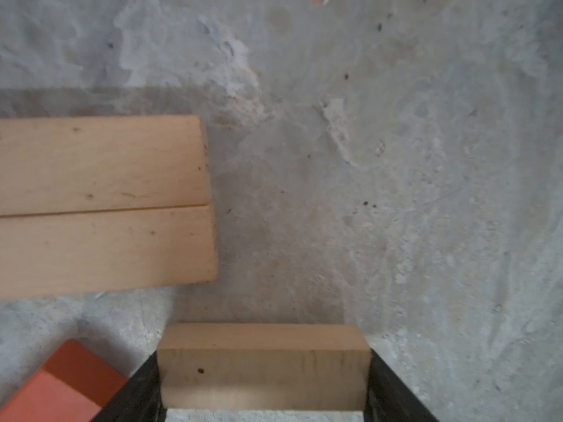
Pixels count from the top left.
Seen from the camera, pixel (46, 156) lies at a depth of 2.5 inches.
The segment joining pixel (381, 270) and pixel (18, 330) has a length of 5.8 inches.
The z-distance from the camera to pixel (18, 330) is 3.2 inches.
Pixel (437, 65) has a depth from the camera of 3.7 inches.
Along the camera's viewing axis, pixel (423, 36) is 3.6 inches out.
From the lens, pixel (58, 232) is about 2.6 inches away.
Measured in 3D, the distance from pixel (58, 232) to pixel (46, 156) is 0.8 inches.
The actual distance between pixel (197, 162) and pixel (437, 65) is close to 3.6 inches.
